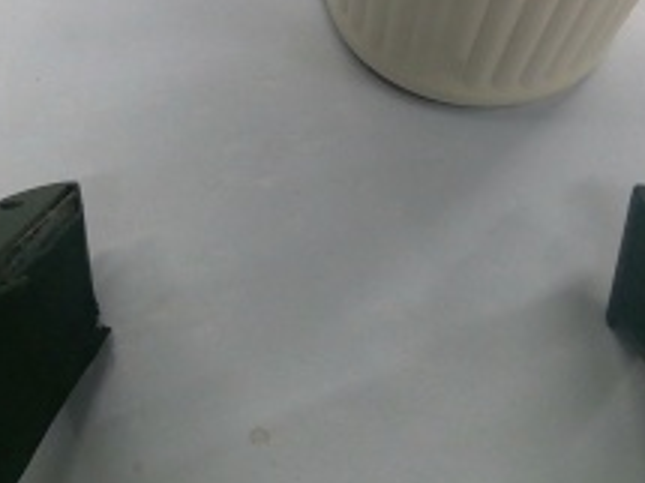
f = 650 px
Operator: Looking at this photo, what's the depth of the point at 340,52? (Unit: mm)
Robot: 125 mm from the camera.
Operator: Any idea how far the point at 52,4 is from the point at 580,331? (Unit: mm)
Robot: Best guess: 115 mm.
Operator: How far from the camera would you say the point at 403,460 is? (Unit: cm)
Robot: That's 9.7 cm.
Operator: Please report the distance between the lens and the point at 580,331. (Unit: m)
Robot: It's 0.105 m away.
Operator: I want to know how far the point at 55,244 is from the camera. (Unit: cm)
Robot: Depth: 8.1 cm.
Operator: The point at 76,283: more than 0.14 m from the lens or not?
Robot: No.
